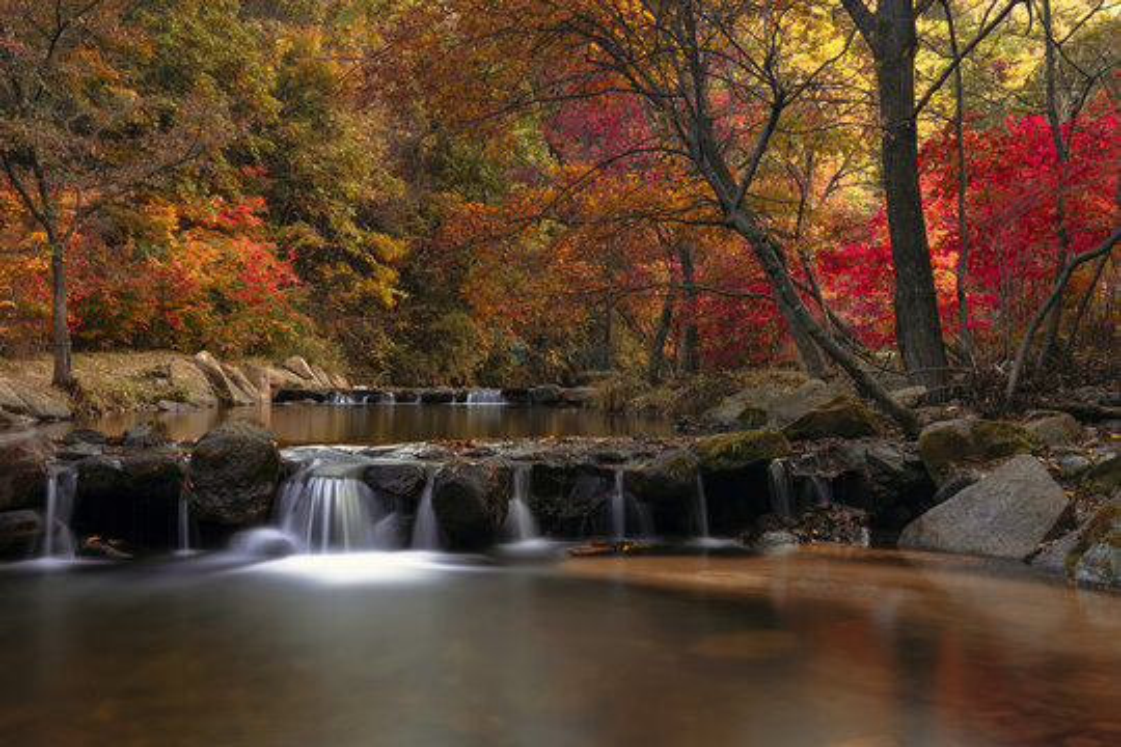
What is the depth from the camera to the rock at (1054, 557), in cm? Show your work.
Edges: (1075, 531), (1056, 576)
True span across the view ≈ 31.2 cm
Apparent span = √((1075 − 1056)² + (576 − 531)²) = 49 px
Focal length ≈ 690 px
Distance from the camera = focal length × true span / apparent span = 690 × 31.2 / 49 = 439.3 cm
